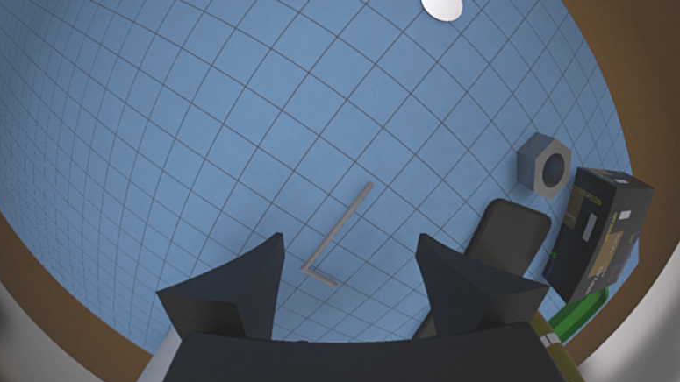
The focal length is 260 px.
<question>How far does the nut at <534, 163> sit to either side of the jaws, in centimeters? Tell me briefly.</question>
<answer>Close to 11.5 cm right.</answer>
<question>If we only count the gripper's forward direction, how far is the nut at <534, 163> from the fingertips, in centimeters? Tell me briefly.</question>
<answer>About 1.5 cm along the axis.</answer>
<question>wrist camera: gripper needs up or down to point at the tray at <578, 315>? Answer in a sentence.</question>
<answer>Shift down, then it points at the tray at <578, 315>.</answer>
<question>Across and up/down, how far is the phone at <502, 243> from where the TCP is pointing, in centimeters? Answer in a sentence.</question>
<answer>Slide 11.6 cm right and 2.1 cm down.</answer>
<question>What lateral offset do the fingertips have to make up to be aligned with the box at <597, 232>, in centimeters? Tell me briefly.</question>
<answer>From here, 19.3 cm right.</answer>
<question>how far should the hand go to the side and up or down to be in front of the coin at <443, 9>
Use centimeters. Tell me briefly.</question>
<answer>5.2 cm right and 12.8 cm up, then it's aligned.</answer>
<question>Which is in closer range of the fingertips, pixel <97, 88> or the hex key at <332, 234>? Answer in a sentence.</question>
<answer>The hex key at <332, 234> is nearer.</answer>
